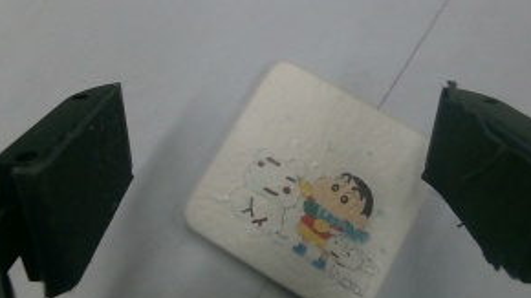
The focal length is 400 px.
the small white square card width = 5.7 centimetres
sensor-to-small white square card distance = 11.2 centimetres
